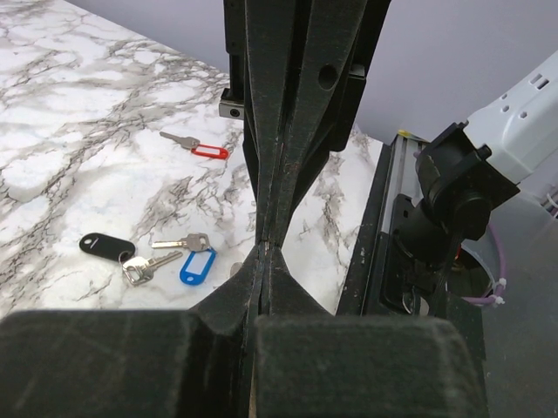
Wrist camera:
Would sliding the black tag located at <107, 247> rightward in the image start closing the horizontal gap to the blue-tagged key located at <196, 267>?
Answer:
yes
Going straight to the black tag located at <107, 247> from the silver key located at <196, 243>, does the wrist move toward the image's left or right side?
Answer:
left
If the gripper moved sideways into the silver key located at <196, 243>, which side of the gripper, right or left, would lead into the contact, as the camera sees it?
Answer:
left
